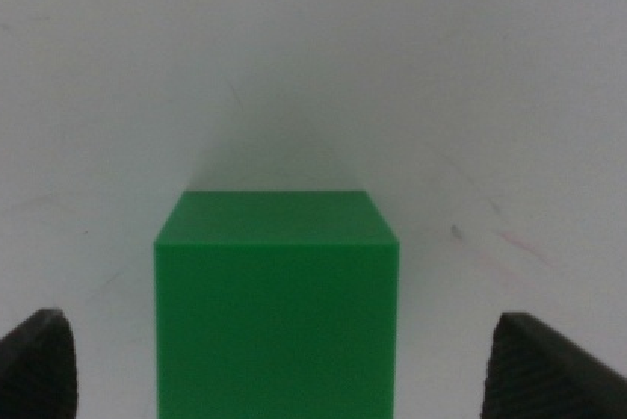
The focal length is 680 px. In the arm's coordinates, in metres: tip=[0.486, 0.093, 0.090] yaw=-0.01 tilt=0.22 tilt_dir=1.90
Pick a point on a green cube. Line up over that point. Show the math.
Green cube: at (275, 315)
Going straight down, the gripper lands at: (285, 313)
Error right in the image: about -0.002 m
Error up in the image: about 0.000 m
Image right, in the arm's axes = (cos(yaw), sin(yaw)) = (cos(-0.01), sin(-0.01)) = (1.000, -0.010)
Image up, in the arm's axes = (-sin(yaw), cos(yaw)) = (0.010, 1.000)
Move = error right * image right + error up * image up = -0.002 * (1.000, -0.010) + 0.000 * (0.010, 1.000) = (-0.002, 0.000) m
Target = tip + move = (0.486, 0.093) + (-0.002, 0.000) = (0.484, 0.093) m
Distance to move = sqrt((-0.002)^2 + 0.000^2) = 0.002 m
Lined up before moving (within 0.02 m)? 0.002 < 0.02, so yes
